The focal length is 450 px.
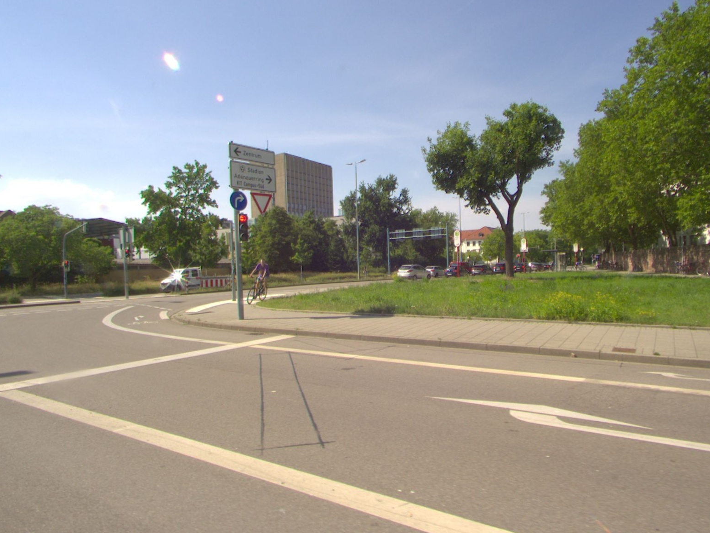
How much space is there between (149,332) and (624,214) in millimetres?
39133

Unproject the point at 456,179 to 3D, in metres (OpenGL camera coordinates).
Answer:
(6.28, 5.16, -27.49)

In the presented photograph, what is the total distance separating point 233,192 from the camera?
46.1ft

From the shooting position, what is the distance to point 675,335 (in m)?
8.61

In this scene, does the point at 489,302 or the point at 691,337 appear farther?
the point at 489,302

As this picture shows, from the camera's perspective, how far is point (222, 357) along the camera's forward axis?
8606mm

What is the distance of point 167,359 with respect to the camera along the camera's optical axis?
8.49 metres

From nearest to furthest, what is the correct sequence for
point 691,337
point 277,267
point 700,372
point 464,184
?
point 700,372 < point 691,337 < point 464,184 < point 277,267

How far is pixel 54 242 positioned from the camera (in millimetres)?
42180

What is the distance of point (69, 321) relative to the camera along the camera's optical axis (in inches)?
625

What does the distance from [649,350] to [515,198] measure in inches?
824

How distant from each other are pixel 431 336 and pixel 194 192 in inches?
2192

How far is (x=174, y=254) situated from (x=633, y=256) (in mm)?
51420

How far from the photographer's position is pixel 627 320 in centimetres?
997

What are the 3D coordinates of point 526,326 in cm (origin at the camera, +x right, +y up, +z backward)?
(405, -136, -1042)

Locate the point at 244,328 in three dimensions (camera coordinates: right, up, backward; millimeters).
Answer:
(-3030, -1646, -12675)

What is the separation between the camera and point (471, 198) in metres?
26.6

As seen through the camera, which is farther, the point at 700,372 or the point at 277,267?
the point at 277,267

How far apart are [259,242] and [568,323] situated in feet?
197

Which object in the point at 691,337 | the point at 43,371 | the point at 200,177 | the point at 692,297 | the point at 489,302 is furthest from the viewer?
the point at 200,177

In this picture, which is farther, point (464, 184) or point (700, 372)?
point (464, 184)

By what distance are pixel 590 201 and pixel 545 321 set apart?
119ft

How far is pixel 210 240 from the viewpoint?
58.1m
